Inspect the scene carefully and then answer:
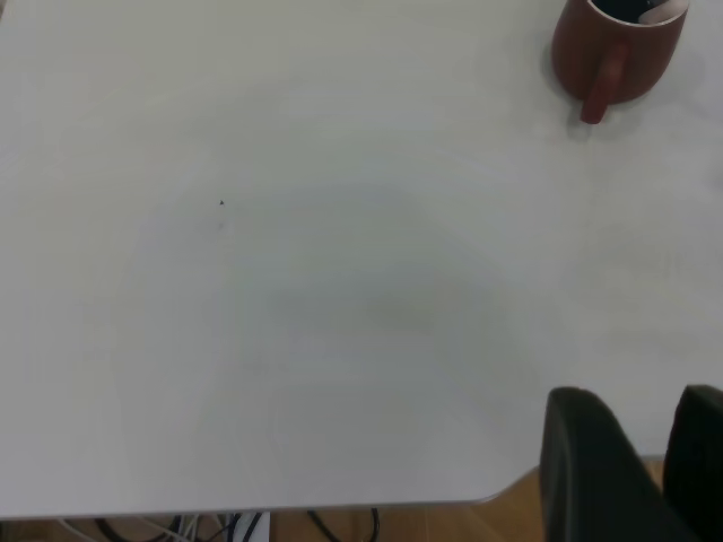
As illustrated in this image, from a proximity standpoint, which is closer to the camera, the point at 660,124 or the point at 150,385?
the point at 150,385

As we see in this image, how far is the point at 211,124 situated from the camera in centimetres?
57.9

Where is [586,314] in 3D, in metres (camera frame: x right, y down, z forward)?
(0.157, 0.025, 0.500)

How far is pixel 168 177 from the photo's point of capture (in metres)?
0.56

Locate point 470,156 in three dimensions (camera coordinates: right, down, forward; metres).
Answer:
(0.082, -0.100, 0.561)

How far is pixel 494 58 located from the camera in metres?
0.60

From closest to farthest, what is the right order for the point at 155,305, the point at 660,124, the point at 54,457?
the point at 54,457
the point at 155,305
the point at 660,124

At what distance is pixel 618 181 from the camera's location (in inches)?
21.58

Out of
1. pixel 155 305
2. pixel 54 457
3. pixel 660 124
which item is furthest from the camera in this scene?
pixel 660 124

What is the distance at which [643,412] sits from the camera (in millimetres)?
468

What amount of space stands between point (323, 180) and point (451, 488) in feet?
0.84

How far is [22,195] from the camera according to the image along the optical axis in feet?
1.81

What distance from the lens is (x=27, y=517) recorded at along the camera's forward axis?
1.469 feet

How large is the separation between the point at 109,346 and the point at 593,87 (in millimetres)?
408

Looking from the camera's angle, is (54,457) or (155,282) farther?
(155,282)

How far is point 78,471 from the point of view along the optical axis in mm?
459

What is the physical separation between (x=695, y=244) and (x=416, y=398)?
24.2cm

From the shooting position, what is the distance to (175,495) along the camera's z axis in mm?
451

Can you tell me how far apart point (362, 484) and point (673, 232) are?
11.80 inches

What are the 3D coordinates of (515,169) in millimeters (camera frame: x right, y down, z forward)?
(117, -88, 555)

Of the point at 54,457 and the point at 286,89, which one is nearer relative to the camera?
the point at 54,457

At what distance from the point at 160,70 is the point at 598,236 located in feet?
1.28

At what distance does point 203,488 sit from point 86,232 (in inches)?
8.71
